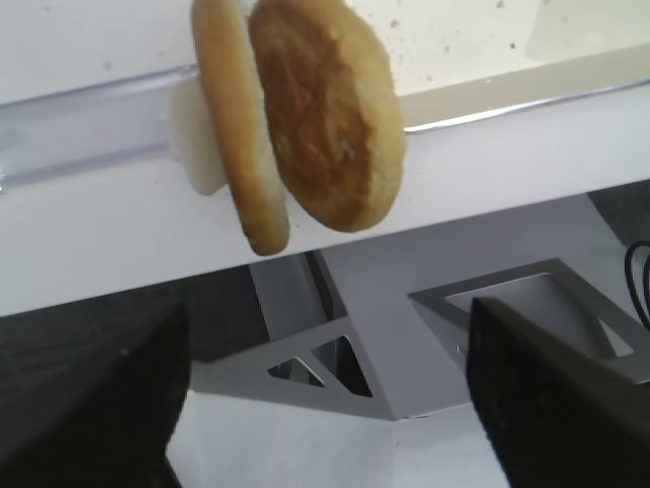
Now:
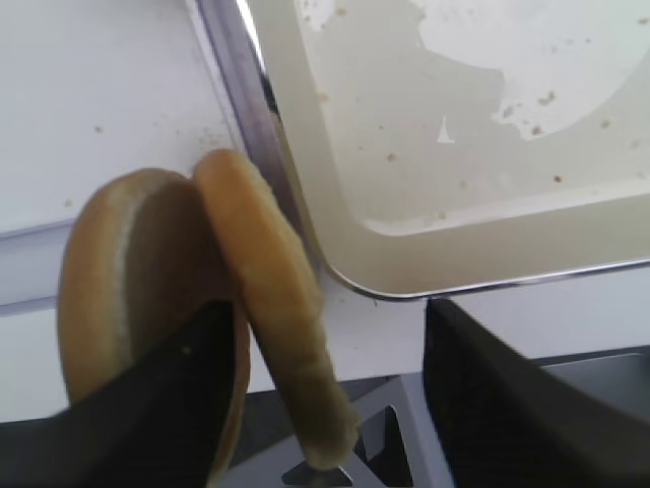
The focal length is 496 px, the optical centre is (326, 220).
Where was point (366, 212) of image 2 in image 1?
hidden
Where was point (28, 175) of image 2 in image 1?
[72, 35]
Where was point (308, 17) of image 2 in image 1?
out of view
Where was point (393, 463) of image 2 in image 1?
[353, 380]
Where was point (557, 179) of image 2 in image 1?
[511, 45]
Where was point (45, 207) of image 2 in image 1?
[84, 69]
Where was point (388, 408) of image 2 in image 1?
[342, 338]
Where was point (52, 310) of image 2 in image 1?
[76, 180]
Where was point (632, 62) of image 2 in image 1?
out of view
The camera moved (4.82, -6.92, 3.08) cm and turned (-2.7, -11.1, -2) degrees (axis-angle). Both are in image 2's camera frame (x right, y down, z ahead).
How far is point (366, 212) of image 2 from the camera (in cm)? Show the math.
In image 1: hidden, so can't triangulate
Depth by eye ≈ 17.4 cm
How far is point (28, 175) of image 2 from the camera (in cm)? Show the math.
In image 1: (72, 35)
Lens distortion: small
Without the rotation = (72, 35) rotated by (2.7, 11.1, 2) degrees = (187, 16)
Shift in x = 187 - 28 = 159 px
Pixels from centre = 187 - 326 = -139 px
Depth = (focal length × move right - pixels from centre × move ahead) / shift = (496 × 4.82 - (-139) × 3.08) / 159 = (2390.72 - (-428.12)) / 159 = 2818.84 / 159 = 17.7 cm
